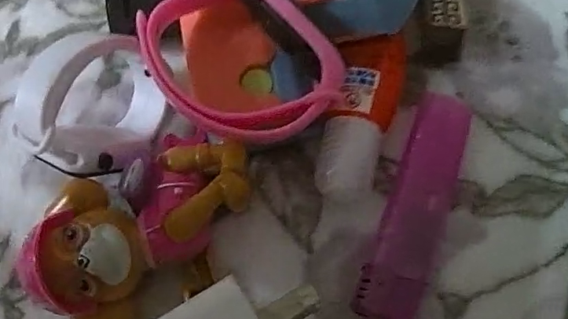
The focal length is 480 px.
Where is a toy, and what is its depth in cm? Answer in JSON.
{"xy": [396, 277], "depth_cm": 13.7}
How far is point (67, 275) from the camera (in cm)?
13.5
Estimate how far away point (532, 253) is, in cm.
14.0
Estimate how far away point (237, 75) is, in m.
0.158
